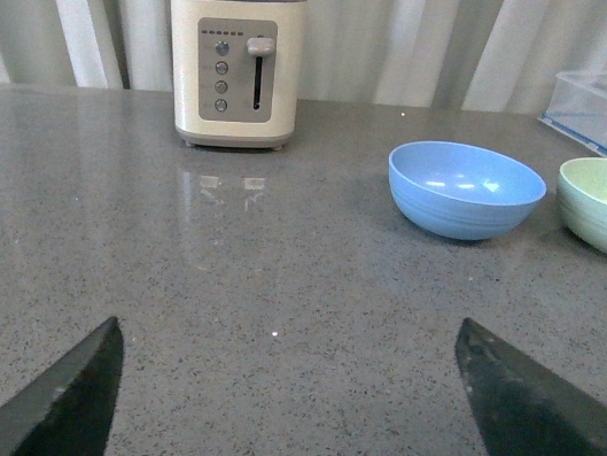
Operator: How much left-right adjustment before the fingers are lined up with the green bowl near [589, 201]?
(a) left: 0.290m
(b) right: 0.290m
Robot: b
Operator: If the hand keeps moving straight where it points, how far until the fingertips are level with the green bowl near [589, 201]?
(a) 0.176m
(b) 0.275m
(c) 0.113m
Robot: b
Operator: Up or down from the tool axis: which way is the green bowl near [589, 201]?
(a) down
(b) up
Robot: a
